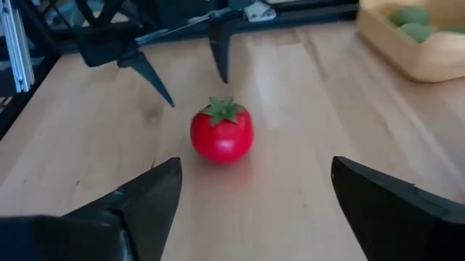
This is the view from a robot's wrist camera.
How far should you strafe to line up with the tomato at x=221, y=127?
(A) 2.2 cm to the left
(B) 2.2 cm to the right

A

How far must I push the gripper forward so the fingertips line up with the tomato at x=221, y=127?
(A) 3.0 cm
(B) 6.3 cm
(C) 1.5 cm
(D) 13.1 cm

D

